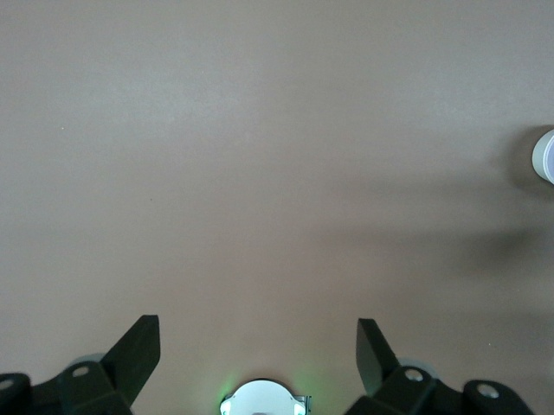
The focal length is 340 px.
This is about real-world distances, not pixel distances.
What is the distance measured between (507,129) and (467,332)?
1.353 ft

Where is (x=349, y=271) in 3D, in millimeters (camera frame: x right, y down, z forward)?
(139, 120, 670)

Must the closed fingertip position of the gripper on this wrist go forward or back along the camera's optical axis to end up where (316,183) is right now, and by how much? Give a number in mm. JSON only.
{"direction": "forward", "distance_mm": 472}

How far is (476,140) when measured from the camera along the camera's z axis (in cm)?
61.6

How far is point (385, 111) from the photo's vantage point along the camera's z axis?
1.994 ft

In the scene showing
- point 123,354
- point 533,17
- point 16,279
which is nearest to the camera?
point 123,354

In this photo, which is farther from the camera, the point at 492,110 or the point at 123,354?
the point at 492,110

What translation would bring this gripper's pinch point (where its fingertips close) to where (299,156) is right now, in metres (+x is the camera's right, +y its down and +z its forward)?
(0.046, -0.165, 0.462)

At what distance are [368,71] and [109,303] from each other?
0.684 metres

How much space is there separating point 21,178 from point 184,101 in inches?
14.02

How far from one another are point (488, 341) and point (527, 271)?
0.166m

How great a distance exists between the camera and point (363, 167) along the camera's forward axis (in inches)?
24.75

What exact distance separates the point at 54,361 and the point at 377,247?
73.4 cm

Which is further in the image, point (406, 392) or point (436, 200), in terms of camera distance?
point (436, 200)

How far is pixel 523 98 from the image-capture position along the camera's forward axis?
60.0 centimetres

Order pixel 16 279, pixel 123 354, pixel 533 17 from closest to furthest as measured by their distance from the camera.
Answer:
pixel 123 354 → pixel 533 17 → pixel 16 279

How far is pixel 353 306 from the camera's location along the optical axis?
68.5 centimetres

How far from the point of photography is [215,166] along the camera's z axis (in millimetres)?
633

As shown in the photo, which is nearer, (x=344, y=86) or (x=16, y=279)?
(x=344, y=86)

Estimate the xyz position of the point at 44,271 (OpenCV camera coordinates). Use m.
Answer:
(-0.482, 0.124, 0.681)

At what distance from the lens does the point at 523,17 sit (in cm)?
57.3

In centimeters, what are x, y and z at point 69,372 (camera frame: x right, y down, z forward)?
(-6.5, 5.0, 10.3)

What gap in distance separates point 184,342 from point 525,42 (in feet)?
2.830

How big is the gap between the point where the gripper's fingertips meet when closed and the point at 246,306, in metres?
0.545

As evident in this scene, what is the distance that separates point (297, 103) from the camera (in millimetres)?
607

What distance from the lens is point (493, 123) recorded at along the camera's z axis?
0.609 m

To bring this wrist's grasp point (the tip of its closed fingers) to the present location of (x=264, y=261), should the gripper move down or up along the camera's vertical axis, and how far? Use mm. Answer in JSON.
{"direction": "down", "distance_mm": 38}
